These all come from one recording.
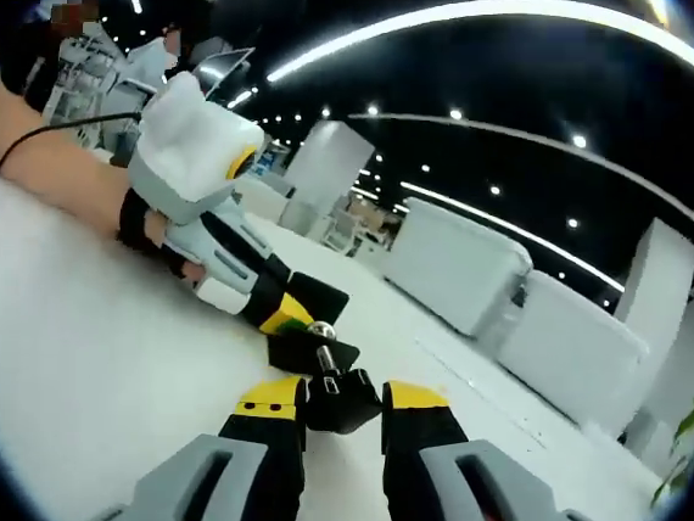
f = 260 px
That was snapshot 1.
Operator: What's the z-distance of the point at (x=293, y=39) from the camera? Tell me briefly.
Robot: It's 2.462 meters away.
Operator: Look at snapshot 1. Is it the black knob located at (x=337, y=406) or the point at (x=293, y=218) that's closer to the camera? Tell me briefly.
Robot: Going with the black knob located at (x=337, y=406).
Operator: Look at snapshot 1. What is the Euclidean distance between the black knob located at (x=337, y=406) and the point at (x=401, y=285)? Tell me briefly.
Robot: 0.718 meters or so.
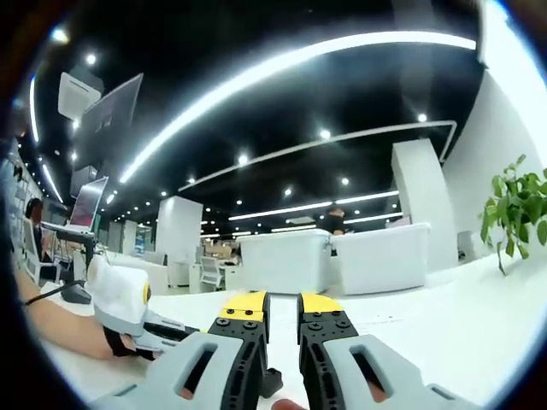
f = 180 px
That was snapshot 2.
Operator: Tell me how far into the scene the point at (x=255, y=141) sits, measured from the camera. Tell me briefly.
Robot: 3.073 meters, roughly.
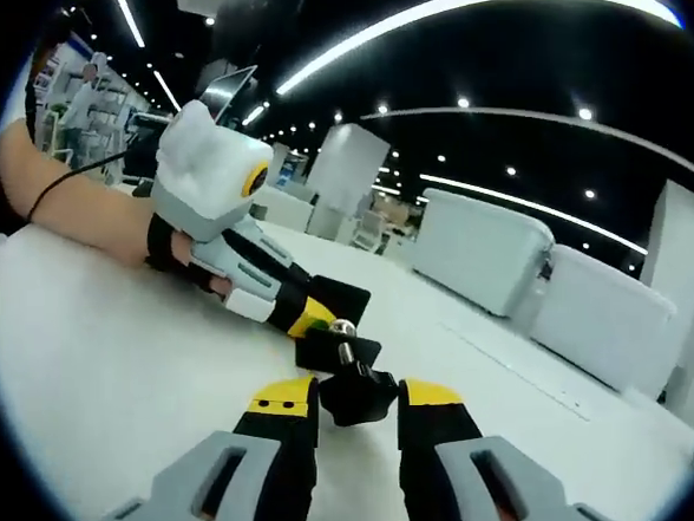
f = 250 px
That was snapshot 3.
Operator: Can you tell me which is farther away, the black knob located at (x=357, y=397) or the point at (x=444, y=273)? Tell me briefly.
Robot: Farther: the point at (x=444, y=273)
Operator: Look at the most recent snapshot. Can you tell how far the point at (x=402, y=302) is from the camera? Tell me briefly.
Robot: Close to 0.399 meters.
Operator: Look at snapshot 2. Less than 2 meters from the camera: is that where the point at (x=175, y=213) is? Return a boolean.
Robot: false
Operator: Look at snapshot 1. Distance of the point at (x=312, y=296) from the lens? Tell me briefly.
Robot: About 0.193 meters.
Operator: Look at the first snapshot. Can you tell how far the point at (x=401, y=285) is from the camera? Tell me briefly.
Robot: I'd say 0.792 meters.
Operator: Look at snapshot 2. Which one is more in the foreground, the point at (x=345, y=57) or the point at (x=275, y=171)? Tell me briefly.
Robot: Looks like the point at (x=345, y=57).
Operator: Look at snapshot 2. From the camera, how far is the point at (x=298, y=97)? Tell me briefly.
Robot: That's 2.226 meters.
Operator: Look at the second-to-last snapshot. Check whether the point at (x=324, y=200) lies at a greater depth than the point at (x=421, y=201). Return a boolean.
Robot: true
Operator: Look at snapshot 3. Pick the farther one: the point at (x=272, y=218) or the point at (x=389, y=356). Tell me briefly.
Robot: Farther: the point at (x=272, y=218)
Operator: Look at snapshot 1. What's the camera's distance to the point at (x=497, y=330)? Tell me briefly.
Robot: Estimated at 0.695 meters.
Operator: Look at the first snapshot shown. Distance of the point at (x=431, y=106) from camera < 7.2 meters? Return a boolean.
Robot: true
